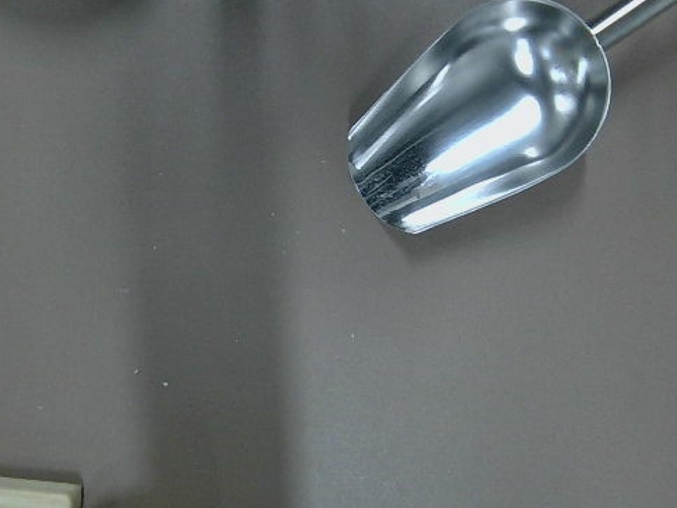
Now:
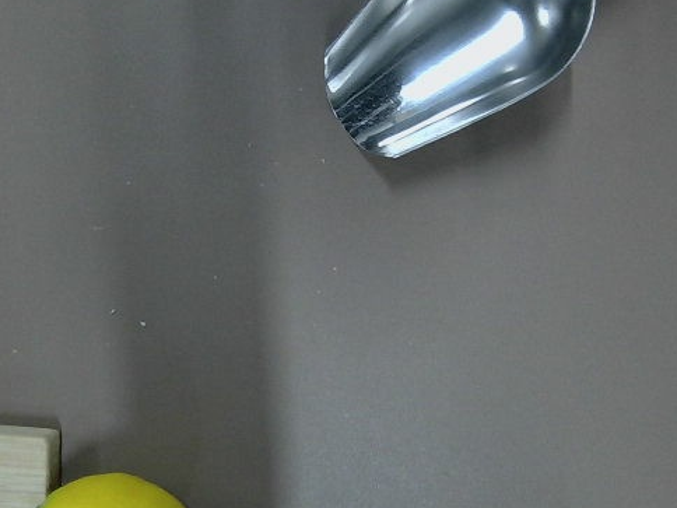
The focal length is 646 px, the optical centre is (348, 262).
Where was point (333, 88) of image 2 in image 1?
[357, 165]
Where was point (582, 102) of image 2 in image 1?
[596, 181]
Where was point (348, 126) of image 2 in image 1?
[370, 199]
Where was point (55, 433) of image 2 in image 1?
[77, 488]
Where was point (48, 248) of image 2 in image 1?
[75, 308]
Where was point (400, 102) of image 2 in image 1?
[422, 178]
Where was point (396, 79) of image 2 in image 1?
[418, 155]
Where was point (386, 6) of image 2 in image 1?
[410, 87]
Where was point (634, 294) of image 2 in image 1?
[643, 367]
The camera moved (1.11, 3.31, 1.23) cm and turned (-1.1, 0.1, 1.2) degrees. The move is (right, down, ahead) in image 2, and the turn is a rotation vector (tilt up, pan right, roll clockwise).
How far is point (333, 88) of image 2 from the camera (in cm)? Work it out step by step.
Same point in image 1: (357, 165)
Lens distortion: small
Without the rotation = (357, 165) rotated by (1.1, -0.1, -1.2) degrees = (354, 152)
Disparity in y = 152 − 88 = 64 px
Pixels from centre = 152 − 262 = -110 px
Depth = (focal length × move down − pixels from centre × move ahead) ÷ disparity = (646 × 3.31 − (-110) × 1.23) ÷ 64 = (2138.26 − (-135.3)) ÷ 64 = 2273.56 ÷ 64 = 35.5 cm
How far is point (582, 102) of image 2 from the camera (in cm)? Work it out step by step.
Same point in image 1: (596, 181)
Lens distortion: small
Without the rotation = (596, 181) rotated by (1.1, -0.1, -1.2) degrees = (593, 163)
Disparity in y = 163 − 102 = 61 px
Pixels from centre = 163 − 262 = -99 px
Depth = (focal length × move down − pixels from centre × move ahead) ÷ disparity = (646 × 3.31 − (-99) × 1.23) ÷ 61 = (2138.26 − (-121.77)) ÷ 61 = 2260.03 ÷ 61 = 37.0 cm
